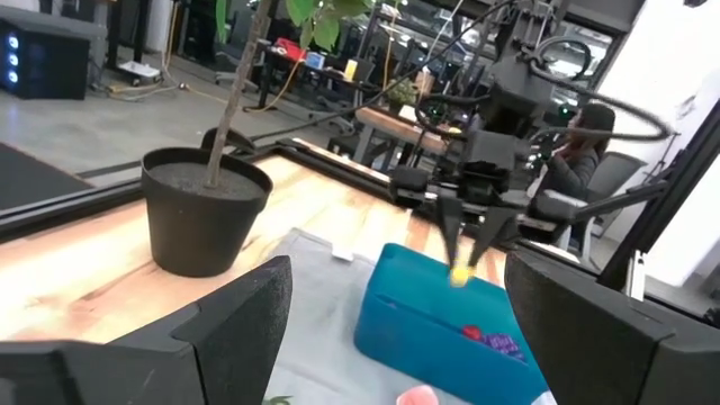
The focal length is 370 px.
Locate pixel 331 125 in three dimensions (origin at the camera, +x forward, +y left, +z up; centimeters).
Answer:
(392.7, 34.9, 86.7)

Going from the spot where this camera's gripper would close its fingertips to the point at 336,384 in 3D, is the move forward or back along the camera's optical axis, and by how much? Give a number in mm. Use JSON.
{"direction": "forward", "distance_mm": 195}

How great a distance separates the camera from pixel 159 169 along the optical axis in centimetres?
35.4

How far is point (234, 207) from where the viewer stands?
12.94 inches

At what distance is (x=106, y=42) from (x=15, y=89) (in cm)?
83.9

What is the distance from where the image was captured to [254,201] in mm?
342

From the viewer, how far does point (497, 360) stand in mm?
311

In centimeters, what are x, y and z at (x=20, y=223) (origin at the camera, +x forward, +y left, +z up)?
(32.4, 30.8, -1.6)

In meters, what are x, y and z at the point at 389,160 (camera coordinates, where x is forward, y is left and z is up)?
(3.058, -0.218, 0.383)

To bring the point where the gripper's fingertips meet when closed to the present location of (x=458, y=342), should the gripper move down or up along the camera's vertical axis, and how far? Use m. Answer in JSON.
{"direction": "down", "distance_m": 0.099}

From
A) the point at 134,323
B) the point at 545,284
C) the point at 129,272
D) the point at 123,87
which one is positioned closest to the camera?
the point at 545,284

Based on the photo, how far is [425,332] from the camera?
1.046 ft

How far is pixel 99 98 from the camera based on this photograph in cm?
303.1

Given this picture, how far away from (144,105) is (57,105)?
2.261 ft

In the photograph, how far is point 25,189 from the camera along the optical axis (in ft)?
5.402

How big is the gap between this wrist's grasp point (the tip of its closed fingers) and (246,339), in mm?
49

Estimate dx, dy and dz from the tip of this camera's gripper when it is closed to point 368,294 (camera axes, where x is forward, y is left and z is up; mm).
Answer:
(220, 6, -61)

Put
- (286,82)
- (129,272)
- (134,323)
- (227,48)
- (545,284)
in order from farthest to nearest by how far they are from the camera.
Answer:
(227,48)
(286,82)
(129,272)
(134,323)
(545,284)

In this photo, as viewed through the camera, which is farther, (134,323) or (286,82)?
(286,82)

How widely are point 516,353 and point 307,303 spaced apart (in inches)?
8.45

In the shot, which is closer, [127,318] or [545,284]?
[545,284]

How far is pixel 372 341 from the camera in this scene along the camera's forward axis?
33.6 centimetres

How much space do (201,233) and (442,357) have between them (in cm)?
24.4

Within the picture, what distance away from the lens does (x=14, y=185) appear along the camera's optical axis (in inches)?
65.01

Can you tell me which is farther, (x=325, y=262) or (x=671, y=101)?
(x=671, y=101)

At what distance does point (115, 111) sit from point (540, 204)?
340.3 cm

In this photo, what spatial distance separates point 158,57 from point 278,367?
4.356 metres
